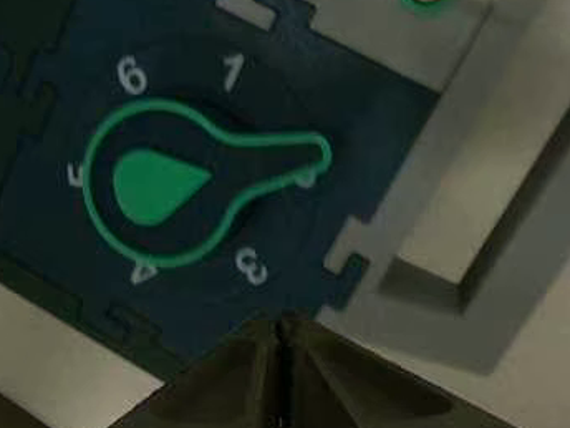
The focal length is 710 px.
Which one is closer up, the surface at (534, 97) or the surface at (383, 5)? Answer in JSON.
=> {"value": "surface at (383, 5)"}
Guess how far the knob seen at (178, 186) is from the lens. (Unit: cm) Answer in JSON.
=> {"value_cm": 17.7}
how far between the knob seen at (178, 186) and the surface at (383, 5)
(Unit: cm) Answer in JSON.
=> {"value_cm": 6.9}
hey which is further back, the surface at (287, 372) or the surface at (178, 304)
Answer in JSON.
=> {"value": "surface at (178, 304)"}
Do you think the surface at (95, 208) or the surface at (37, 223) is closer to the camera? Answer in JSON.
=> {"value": "surface at (95, 208)"}
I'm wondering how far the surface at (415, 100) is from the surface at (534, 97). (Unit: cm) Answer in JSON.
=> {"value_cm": 9.2}
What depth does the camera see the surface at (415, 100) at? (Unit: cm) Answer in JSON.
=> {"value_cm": 18.2}
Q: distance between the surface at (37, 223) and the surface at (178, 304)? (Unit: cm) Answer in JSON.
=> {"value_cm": 5.0}
